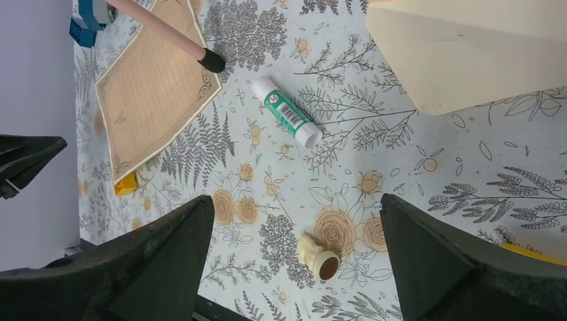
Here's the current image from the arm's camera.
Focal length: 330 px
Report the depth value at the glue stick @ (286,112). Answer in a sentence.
The glue stick @ (286,112) appears at a camera distance of 0.283 m.
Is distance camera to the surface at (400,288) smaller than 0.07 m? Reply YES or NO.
NO.
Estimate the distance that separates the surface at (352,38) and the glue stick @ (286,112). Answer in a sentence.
distance from the surface at (352,38) to the glue stick @ (286,112) is roughly 0.079 m
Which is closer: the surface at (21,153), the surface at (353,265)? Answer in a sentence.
Of the surface at (21,153) and the surface at (353,265), the shallower in depth is the surface at (353,265).
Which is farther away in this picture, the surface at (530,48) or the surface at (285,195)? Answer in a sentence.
Of the pair the surface at (530,48) and the surface at (285,195), the one farther out is the surface at (285,195).
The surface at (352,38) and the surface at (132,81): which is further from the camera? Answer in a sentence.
For the surface at (352,38) versus the surface at (132,81), the deeper object is the surface at (132,81).
